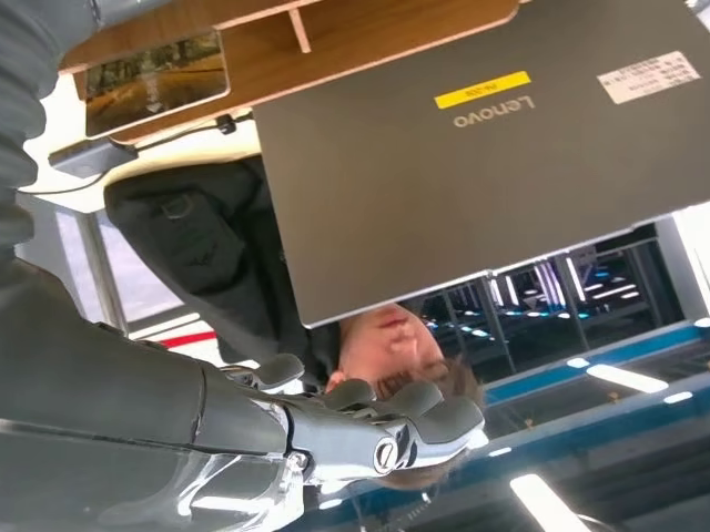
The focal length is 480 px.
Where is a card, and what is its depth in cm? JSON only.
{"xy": [154, 72], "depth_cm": 18.2}
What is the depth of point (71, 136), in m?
0.454
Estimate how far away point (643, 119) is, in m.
0.355
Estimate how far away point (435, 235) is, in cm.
33.3
